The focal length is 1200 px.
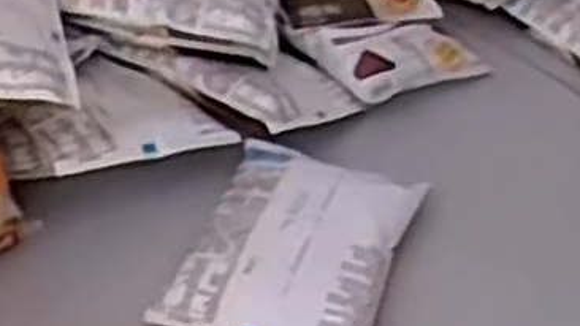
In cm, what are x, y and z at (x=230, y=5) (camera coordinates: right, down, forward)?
(-3.1, -8.2, 62.2)

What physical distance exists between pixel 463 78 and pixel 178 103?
0.620 ft

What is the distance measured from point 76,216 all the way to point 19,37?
0.10m

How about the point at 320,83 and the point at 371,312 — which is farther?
the point at 320,83

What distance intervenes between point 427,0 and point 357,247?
0.22 m

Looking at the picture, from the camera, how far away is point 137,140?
592mm

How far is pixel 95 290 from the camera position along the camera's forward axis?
55.2 cm

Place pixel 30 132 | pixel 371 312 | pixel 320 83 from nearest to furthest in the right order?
pixel 371 312
pixel 30 132
pixel 320 83

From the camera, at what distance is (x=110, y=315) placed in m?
0.54

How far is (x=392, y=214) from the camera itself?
584mm

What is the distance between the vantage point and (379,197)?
0.59 m

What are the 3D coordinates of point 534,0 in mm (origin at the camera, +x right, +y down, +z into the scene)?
(153, -102, 744)

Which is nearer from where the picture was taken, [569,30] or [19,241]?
[19,241]

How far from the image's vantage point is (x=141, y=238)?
57.9cm

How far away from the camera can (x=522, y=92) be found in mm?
711

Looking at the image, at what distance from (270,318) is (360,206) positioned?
0.08 metres

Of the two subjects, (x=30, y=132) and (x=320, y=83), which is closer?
(x=30, y=132)

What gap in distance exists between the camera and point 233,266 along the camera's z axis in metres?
0.55

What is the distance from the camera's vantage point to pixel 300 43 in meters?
0.69

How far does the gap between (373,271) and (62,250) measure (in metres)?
0.15

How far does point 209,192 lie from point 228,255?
2.33 inches

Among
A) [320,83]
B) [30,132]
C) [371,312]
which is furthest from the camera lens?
[320,83]

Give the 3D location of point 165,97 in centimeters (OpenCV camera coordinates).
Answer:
(-6.4, -3.4, 62.3)
